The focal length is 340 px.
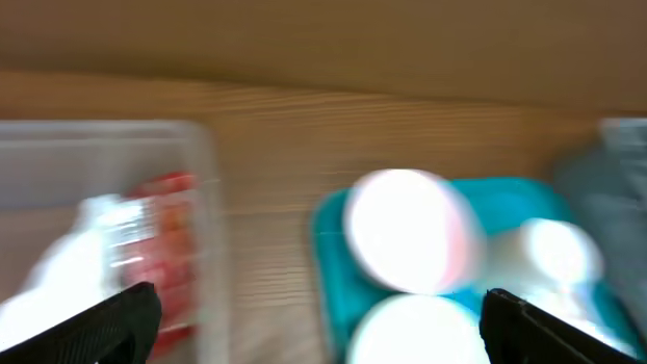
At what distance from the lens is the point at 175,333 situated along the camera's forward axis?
0.263m

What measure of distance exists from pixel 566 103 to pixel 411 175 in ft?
1.262

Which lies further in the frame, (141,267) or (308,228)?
(308,228)

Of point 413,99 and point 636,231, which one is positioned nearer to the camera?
point 636,231

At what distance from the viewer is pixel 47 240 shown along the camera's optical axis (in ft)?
0.897

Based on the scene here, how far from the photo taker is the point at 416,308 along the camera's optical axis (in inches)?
11.49

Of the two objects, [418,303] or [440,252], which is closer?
[418,303]

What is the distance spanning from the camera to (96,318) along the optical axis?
70mm

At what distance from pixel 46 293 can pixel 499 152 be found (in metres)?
0.515

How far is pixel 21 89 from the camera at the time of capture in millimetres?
330

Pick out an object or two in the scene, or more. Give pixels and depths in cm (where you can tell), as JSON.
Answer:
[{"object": "clear tub", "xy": [102, 134]}, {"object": "red wrapper", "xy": [174, 243], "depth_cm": 26.9}]

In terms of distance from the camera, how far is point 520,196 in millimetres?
425

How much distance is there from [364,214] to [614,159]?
29.7cm

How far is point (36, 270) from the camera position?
26.2 cm

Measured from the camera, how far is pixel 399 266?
0.312m

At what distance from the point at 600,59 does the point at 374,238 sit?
42.3 cm

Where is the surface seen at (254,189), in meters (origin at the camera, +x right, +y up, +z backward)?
(-0.070, -0.008, -0.344)

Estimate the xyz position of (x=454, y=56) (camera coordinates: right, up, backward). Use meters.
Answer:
(0.160, 0.154, -0.414)
